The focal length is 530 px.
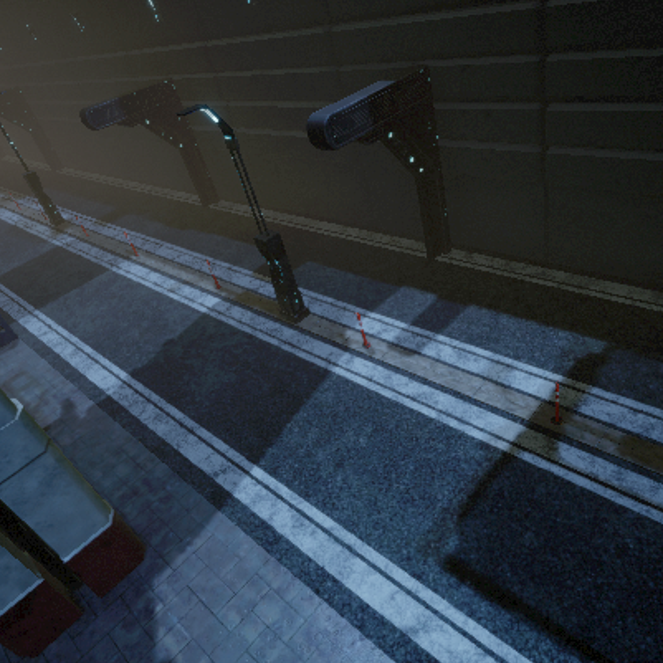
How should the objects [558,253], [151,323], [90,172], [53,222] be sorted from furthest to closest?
1. [90,172]
2. [53,222]
3. [151,323]
4. [558,253]

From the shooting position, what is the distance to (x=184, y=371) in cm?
1377

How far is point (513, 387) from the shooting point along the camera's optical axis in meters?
10.4

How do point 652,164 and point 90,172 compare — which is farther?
point 90,172

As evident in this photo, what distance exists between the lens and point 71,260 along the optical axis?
22031mm

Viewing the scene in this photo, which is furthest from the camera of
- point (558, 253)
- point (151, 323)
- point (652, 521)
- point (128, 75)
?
point (128, 75)

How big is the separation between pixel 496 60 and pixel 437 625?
10974 mm

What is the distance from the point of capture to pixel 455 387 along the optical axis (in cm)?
1075

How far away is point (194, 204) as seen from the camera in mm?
23995

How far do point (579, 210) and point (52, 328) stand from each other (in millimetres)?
15906

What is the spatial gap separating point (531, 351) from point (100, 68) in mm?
22955

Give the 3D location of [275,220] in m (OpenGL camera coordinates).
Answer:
(-2.05, 4.14, -20.26)

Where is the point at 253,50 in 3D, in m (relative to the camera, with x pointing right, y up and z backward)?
(-2.31, 8.54, -16.61)

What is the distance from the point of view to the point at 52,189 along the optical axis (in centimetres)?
3200

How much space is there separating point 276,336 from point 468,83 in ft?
25.0

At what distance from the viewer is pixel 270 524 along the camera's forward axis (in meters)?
9.28

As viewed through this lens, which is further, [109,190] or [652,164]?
[109,190]

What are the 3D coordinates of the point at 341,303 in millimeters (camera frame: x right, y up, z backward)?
(313, 749, -14483)

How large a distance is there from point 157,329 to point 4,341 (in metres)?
5.43

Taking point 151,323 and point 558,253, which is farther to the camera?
point 151,323

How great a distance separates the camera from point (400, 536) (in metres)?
8.41

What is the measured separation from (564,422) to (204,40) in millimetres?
17205

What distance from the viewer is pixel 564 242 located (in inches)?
502
